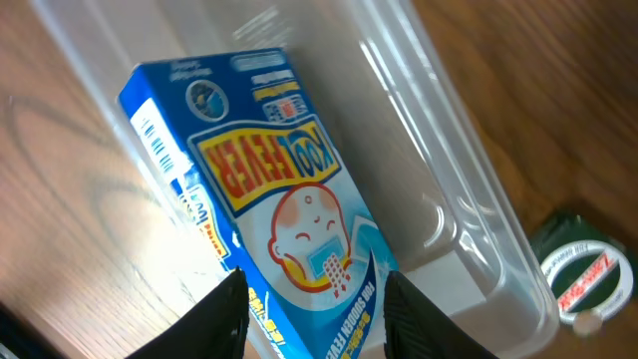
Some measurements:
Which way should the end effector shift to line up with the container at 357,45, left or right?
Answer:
Right.
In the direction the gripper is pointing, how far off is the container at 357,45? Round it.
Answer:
16cm.
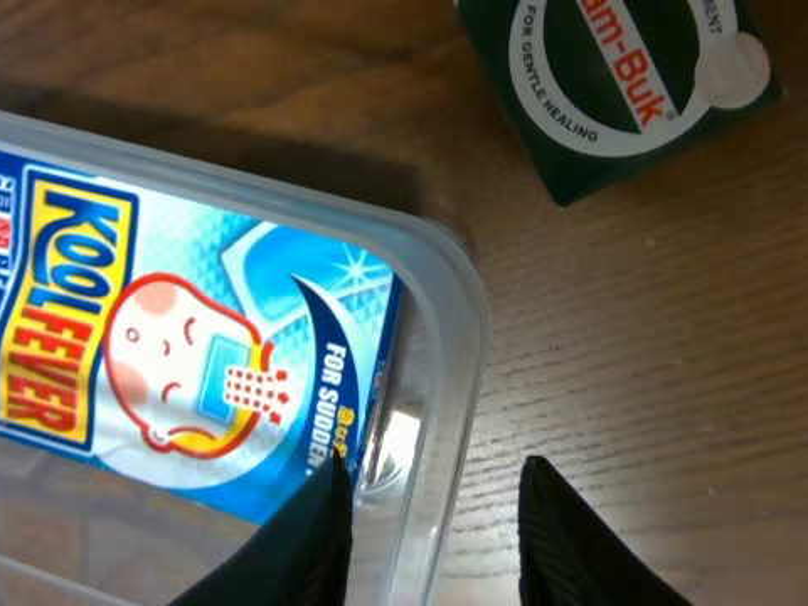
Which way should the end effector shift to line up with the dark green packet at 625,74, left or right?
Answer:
Right.
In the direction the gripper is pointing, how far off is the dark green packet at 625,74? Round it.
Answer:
8cm.
